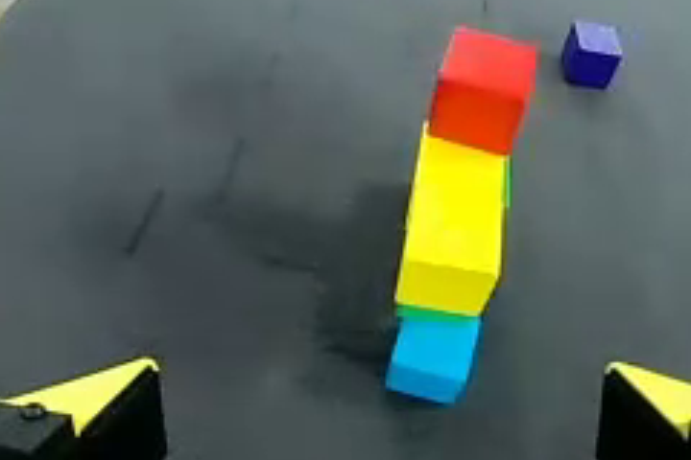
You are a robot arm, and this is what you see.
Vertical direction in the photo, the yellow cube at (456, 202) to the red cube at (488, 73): up.
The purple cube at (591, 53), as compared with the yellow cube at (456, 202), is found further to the right in the image.
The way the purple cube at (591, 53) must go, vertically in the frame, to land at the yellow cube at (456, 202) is down.
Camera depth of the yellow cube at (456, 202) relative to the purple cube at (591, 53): closer.
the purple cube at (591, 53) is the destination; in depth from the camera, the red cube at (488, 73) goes farther
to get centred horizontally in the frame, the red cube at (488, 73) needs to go left.
